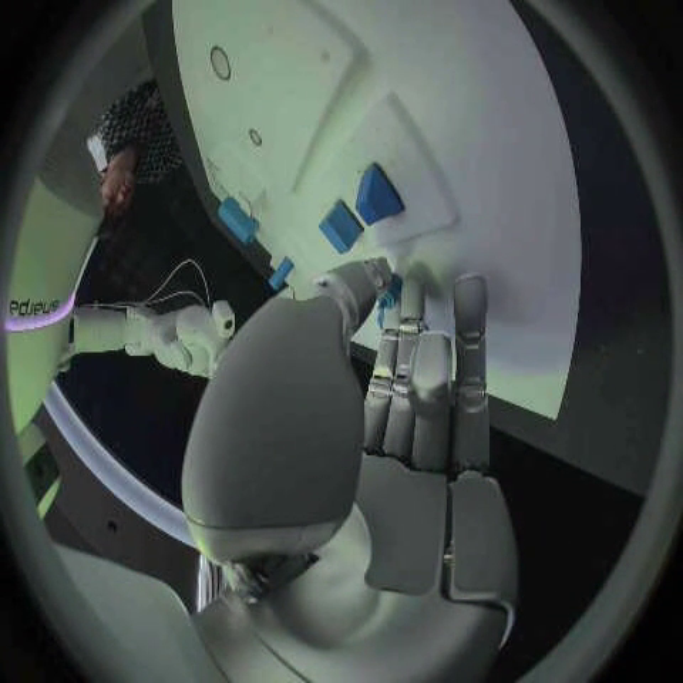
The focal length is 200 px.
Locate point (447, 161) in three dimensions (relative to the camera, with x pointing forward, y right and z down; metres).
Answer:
(0.058, 0.042, -0.058)

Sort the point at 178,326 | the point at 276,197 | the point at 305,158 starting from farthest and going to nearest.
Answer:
the point at 178,326, the point at 276,197, the point at 305,158

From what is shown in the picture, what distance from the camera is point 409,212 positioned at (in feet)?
0.270

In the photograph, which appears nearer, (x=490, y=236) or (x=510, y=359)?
(x=490, y=236)

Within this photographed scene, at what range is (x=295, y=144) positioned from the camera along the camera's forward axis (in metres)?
0.089

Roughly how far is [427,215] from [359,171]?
39 millimetres

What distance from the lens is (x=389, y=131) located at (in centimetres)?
6.0

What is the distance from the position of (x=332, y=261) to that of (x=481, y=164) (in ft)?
0.501

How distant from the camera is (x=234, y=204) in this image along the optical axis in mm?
221

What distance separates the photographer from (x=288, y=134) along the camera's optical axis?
0.085 metres

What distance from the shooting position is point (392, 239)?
10.4 centimetres

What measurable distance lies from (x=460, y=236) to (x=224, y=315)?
0.368 metres

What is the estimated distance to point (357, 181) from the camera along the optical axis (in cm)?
8.9

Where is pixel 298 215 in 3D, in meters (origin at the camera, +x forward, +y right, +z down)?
(0.161, -0.042, -0.093)

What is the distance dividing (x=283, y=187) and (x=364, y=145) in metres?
0.091

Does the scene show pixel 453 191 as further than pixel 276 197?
No

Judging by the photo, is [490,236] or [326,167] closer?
[490,236]

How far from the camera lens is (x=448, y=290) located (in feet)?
0.364

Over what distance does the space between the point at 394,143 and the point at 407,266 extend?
0.069 meters

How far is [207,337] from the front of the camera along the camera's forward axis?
307mm

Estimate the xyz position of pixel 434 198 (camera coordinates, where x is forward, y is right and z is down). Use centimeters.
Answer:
(6.8, 3.9, -4.9)

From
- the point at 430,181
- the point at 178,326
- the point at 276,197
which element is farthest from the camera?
the point at 178,326

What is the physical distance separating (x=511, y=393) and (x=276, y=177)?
25.0 cm
